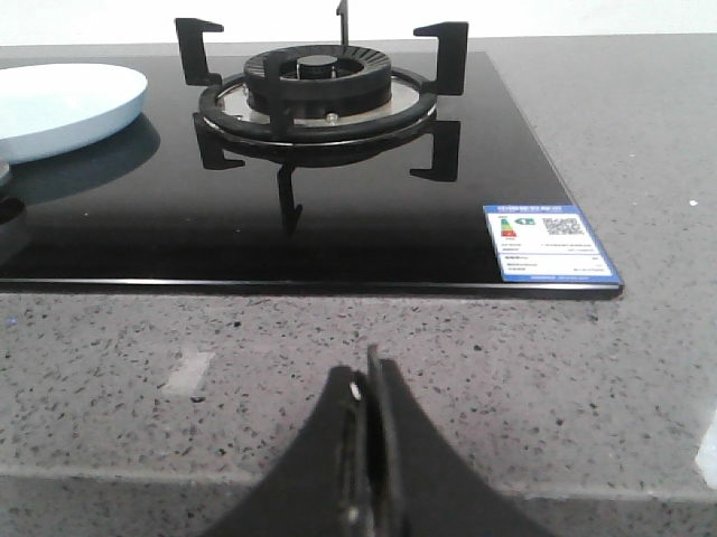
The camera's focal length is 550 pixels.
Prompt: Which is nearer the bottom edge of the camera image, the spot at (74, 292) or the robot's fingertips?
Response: The robot's fingertips are nearer the bottom of the camera image than the spot at (74, 292).

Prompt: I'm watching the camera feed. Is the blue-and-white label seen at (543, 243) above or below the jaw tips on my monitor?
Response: In the shot, the blue-and-white label seen at (543, 243) is above the jaw tips.

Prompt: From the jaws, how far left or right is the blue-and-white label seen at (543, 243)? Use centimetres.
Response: It's 8.1 cm right.

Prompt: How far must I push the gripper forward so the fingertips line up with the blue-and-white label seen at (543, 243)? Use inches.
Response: Around 5.4 in forward.

